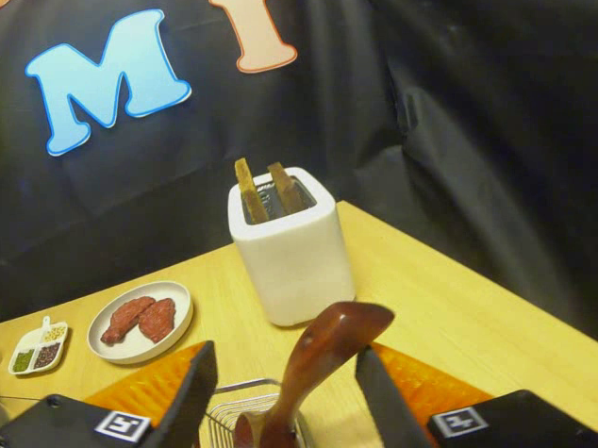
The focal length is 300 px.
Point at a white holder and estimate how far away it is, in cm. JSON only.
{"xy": [291, 248], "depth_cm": 31.0}
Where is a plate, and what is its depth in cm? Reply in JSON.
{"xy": [170, 288], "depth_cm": 50.0}
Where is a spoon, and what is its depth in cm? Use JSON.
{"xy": [350, 323], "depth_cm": 11.4}
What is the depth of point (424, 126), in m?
0.696
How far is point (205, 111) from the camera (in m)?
0.646
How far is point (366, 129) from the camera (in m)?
0.780
